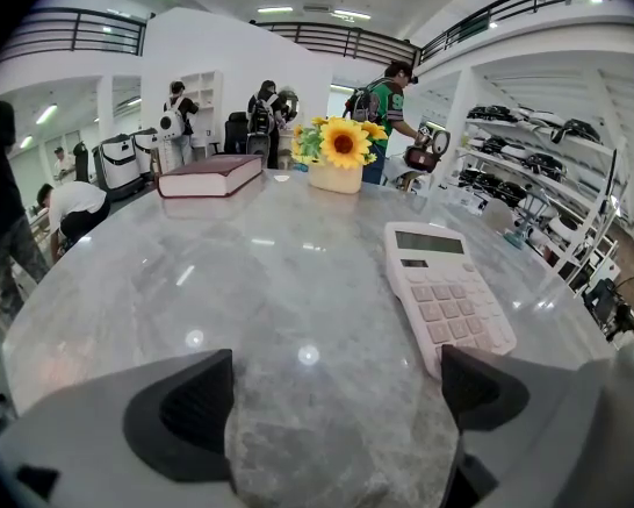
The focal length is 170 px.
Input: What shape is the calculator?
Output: It is roughly a flat rectangle with rounded corners.
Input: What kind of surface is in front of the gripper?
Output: A shiny grey marble-look tabletop
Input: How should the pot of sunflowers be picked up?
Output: Grip the pot, not the petals, and keep it upright
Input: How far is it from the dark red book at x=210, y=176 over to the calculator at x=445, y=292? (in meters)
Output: 0.372 m
